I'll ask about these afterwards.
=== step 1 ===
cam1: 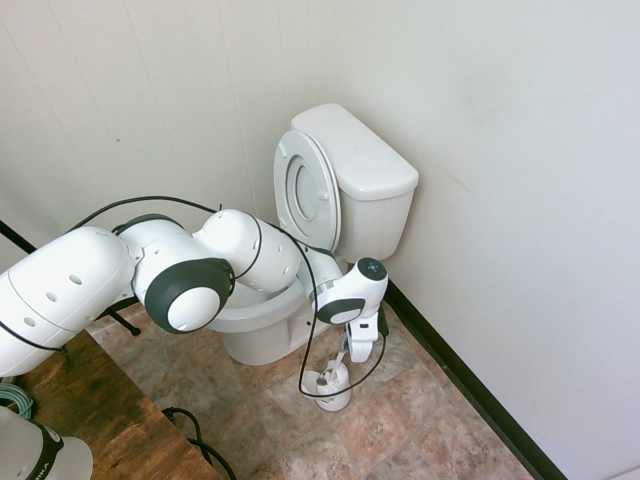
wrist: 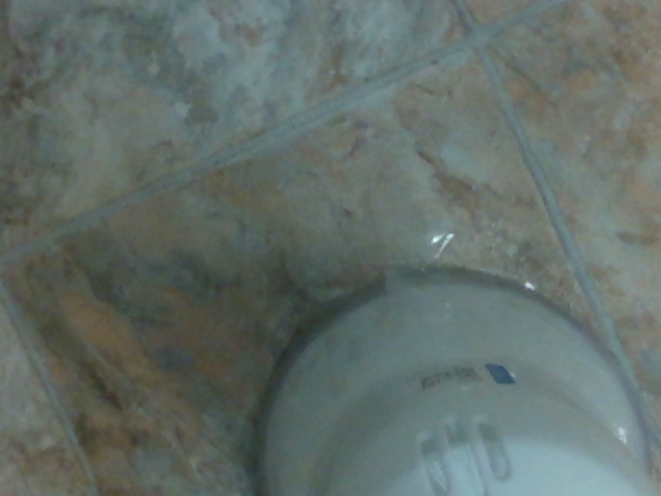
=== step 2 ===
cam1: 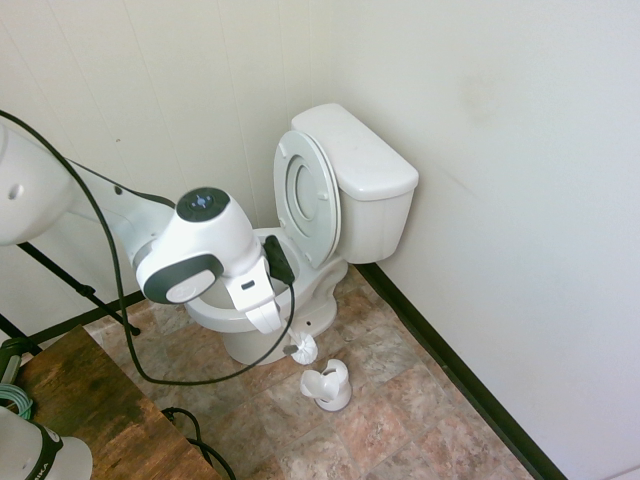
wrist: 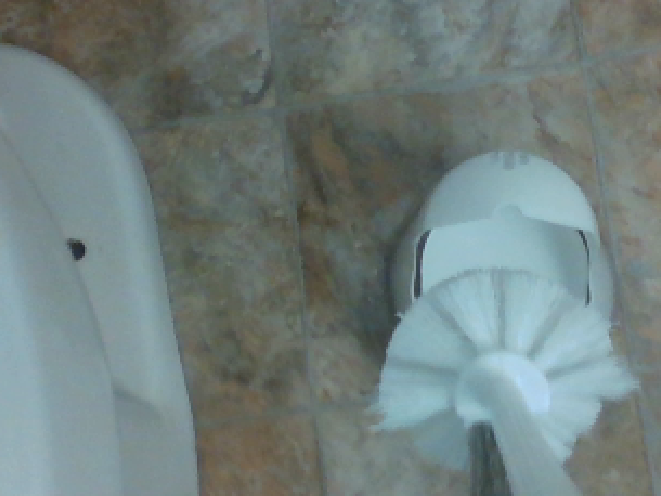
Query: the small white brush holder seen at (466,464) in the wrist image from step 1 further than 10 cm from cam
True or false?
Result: true
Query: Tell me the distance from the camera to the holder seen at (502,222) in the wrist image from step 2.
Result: 64.5 cm
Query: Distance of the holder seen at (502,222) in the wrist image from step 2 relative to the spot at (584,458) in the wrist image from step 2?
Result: 20.6 cm
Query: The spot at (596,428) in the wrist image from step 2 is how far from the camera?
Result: 78.5 cm
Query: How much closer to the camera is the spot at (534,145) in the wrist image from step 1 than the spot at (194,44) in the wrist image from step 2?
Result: 38.8 cm
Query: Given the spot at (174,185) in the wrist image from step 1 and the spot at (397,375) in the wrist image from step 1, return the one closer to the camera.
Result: the spot at (397,375) in the wrist image from step 1
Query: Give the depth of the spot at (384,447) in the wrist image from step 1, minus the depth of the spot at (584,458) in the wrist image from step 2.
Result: -44.6 cm
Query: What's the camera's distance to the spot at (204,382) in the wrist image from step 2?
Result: 81.8 cm
